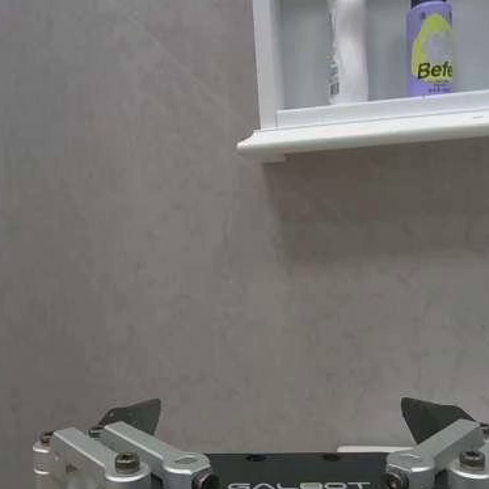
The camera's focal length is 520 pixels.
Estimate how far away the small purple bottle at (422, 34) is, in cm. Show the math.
True size ≈ 4.3 cm
Edges: (407, 35), (451, 34)
Size in pixels = √((451 - 407)² + (35 - 34)²) = 44 px
Depth = focal length × true size / size in pixels = 520 × 4.3 / 44 = 50.8 cm
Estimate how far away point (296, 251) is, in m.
0.651
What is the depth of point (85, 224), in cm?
70.1
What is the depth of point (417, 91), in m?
0.526
